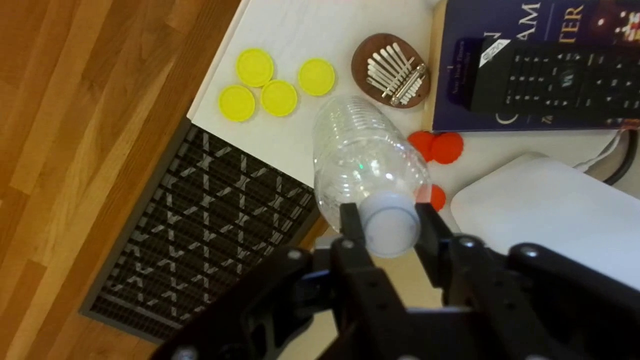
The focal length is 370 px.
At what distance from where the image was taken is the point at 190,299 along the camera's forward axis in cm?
124.7

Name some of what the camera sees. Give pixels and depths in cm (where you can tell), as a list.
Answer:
- white box (545, 209): 27.6 cm
- yellow discs (278, 97): 31.9 cm
- thumb piano (391, 71): 29.9 cm
- clear bottle (370, 165)
- tabletop (280, 141): 33.8 cm
- cap (392, 234): 15.8 cm

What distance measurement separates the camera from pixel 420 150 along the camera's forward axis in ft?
1.13

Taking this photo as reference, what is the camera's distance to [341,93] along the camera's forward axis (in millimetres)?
322

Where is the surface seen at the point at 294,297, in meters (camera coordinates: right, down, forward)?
(-0.009, 0.036, 0.116)

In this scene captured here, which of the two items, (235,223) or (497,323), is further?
(235,223)

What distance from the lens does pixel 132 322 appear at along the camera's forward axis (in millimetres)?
1259

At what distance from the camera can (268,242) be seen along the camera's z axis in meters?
1.18

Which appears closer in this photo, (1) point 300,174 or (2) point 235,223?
(1) point 300,174

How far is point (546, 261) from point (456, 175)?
0.844 feet

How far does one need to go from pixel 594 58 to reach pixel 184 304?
4.246ft

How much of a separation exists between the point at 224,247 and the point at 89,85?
0.59m

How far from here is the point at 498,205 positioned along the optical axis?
12.22 inches

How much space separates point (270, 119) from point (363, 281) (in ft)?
0.82

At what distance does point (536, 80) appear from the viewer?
0.912ft

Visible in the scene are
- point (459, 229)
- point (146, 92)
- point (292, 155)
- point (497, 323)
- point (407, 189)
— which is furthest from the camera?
point (146, 92)

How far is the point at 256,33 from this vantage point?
30.3 centimetres

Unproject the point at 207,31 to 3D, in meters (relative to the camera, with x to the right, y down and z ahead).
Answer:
(-0.276, -0.366, 0.884)
